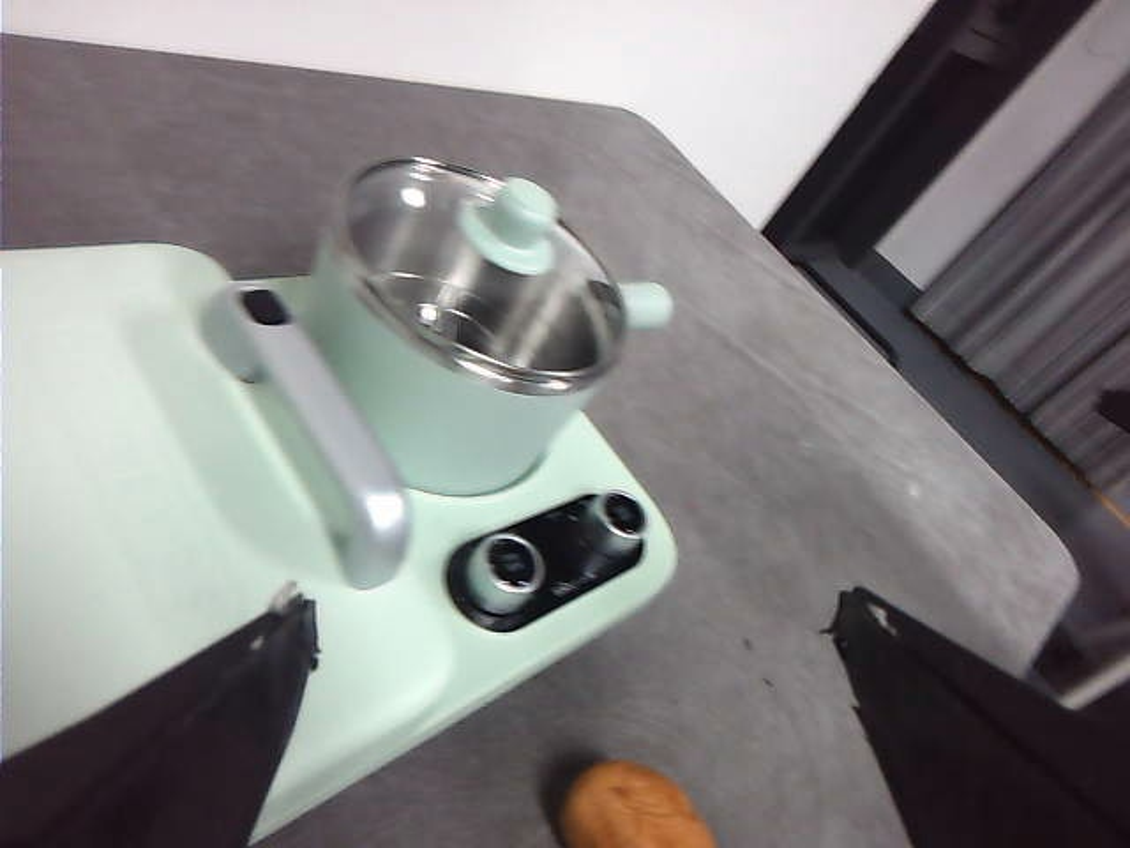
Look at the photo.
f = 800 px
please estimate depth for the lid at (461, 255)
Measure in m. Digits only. 0.388
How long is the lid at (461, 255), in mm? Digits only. 155
